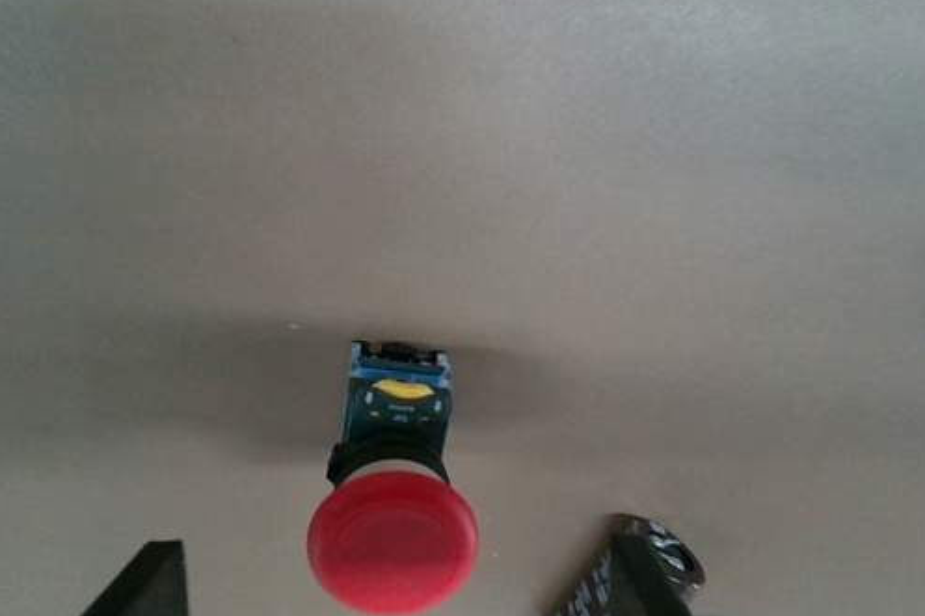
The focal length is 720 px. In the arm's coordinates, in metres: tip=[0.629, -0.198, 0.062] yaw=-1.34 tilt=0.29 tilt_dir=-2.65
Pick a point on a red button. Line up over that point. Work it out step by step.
Red button: at (389, 542)
Spot straight below the gripper: (401, 554)
Offset right in the picture: about -0.003 m
Offset up in the picture: about 0.010 m
Picture right, in the arm's axes = (cos(yaw), sin(yaw)) = (cos(-1.34), sin(-1.34)) = (0.229, -0.973)
Picture up, in the arm's axes = (-sin(yaw), cos(yaw)) = (0.973, 0.229)
Move = offset right * picture right + offset up * picture up = -0.003 * (0.229, -0.973) + 0.010 * (0.973, 0.229) = (0.009, 0.005) m
New position = tip + move = (0.629, -0.198) + (0.009, 0.005) = (0.638, -0.193) m
Length of the move = sqrt(0.009^2 + 0.005^2) = 0.010 m
Lined up to begin with (within 0.02 m)? 0.010 < 0.02, so yes
